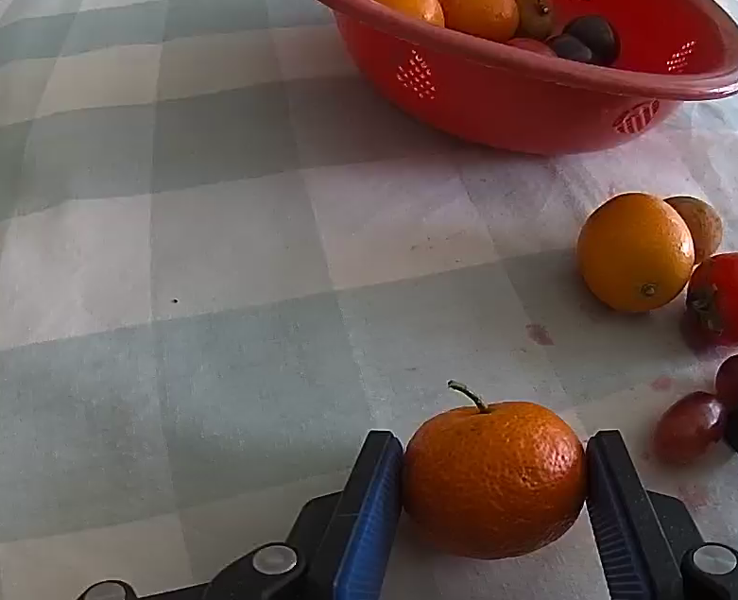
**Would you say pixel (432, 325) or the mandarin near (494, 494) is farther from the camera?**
pixel (432, 325)

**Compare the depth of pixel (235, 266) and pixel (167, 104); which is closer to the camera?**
pixel (235, 266)

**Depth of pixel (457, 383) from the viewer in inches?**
6.1 inches

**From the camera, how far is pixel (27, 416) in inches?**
5.5 inches

